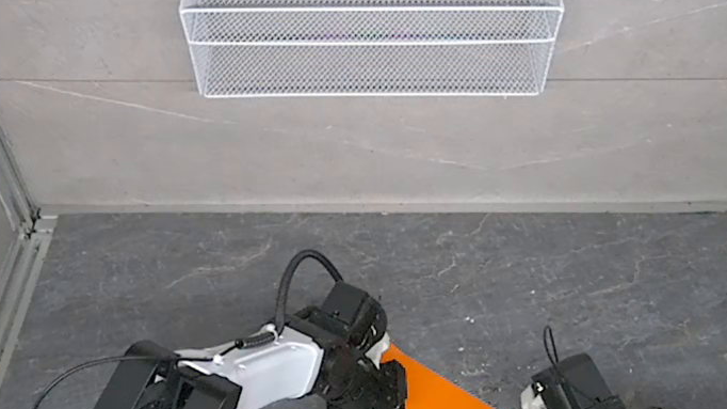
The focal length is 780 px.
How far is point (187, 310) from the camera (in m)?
1.113
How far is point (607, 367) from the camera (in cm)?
105.1
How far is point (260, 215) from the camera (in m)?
1.238
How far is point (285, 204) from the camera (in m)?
1.272
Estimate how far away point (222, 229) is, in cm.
121.4
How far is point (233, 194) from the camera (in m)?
1.260
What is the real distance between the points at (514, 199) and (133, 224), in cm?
61.3
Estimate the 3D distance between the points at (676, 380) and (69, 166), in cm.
94.8
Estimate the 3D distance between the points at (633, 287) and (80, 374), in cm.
79.2
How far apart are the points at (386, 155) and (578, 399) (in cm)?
56.5
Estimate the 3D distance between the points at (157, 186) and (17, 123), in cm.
22.1
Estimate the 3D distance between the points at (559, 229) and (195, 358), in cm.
75.9
